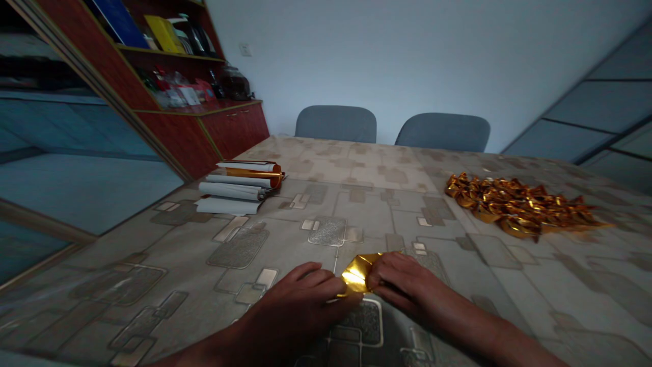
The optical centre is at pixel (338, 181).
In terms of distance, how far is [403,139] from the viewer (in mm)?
748

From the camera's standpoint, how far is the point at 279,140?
713 mm

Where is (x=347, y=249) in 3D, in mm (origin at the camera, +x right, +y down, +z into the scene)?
(16, 157, 278)

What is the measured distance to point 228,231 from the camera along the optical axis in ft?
0.965

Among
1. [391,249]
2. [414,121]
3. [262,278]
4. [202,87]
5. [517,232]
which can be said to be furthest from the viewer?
[202,87]

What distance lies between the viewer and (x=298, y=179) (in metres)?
0.456

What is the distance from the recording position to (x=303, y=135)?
2.547ft

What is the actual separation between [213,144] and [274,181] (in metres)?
1.036

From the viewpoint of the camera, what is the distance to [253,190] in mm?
325

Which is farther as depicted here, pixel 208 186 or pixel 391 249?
pixel 208 186

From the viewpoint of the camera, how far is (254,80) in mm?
1677

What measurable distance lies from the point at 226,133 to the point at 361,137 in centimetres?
101.5

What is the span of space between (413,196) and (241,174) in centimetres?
45.8

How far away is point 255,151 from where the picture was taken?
60.4 centimetres

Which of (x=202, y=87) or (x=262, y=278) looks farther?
(x=202, y=87)

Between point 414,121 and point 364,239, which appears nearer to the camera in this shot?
point 364,239

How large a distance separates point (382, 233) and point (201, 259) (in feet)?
1.007

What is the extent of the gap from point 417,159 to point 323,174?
0.381 m

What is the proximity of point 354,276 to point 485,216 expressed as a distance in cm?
32.3

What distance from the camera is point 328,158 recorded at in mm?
581

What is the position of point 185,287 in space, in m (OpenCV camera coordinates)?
(-0.207, 0.192, 0.217)

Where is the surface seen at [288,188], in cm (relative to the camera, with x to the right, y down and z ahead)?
(-12.8, 2.5, 41.3)

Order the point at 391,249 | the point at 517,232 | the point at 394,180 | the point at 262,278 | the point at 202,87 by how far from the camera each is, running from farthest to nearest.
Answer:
the point at 202,87, the point at 394,180, the point at 517,232, the point at 391,249, the point at 262,278
